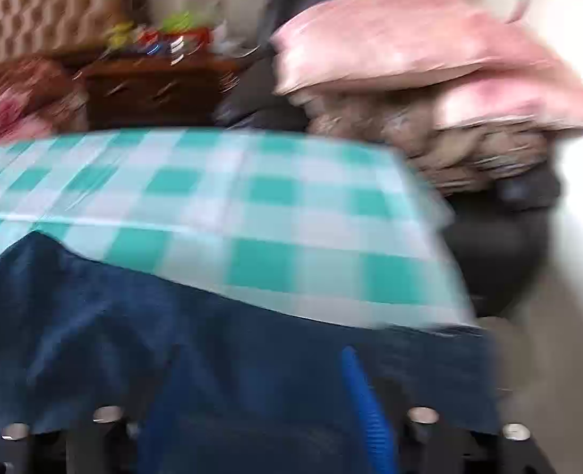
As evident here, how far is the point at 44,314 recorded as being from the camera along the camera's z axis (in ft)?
0.612

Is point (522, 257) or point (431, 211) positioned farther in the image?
point (522, 257)

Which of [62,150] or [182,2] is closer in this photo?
[62,150]

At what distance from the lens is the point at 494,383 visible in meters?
0.166

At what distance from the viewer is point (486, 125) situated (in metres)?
0.599

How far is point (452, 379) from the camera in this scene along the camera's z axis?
167 millimetres

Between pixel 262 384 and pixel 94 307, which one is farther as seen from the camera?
pixel 94 307

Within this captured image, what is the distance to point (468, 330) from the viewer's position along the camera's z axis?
19.6 centimetres

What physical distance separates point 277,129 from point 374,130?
0.195 meters

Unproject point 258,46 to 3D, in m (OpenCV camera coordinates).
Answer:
(-0.105, -0.680, 1.028)

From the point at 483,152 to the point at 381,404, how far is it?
0.726 m

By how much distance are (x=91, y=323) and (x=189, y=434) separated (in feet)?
0.327

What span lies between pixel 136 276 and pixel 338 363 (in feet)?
0.492

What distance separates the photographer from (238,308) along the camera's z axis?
0.669 feet

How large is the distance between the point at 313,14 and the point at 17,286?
789mm

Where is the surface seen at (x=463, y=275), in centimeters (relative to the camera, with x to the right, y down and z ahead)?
(41.4, 8.4, 71.1)

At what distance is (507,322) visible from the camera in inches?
31.39

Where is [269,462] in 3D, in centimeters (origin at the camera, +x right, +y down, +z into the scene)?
(-1.0, 11.5, 14.1)

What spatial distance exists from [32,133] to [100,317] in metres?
0.971

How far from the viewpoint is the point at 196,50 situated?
102.3cm

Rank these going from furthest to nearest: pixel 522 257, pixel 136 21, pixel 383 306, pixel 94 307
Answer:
1. pixel 136 21
2. pixel 522 257
3. pixel 383 306
4. pixel 94 307

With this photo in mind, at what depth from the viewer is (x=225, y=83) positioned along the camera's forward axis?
0.972 meters

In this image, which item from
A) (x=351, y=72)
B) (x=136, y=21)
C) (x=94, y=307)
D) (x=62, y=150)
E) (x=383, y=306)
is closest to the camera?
(x=94, y=307)
